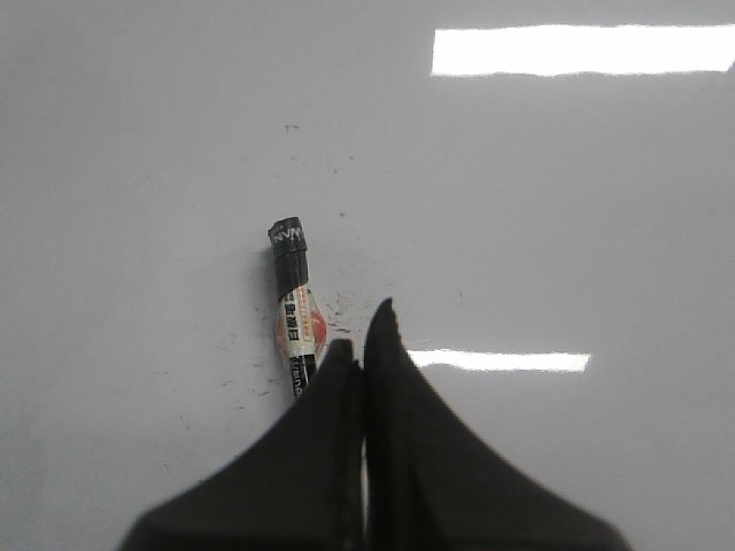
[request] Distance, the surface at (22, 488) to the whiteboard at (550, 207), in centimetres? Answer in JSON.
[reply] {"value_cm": 35.2}
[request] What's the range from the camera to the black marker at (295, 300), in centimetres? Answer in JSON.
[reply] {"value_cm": 32.0}
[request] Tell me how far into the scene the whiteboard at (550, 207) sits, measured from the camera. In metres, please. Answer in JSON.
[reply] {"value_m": 0.360}
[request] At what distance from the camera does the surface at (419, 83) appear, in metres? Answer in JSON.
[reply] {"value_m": 0.379}
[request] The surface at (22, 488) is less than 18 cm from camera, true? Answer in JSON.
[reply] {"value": false}
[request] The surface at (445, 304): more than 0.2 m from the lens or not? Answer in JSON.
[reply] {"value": true}
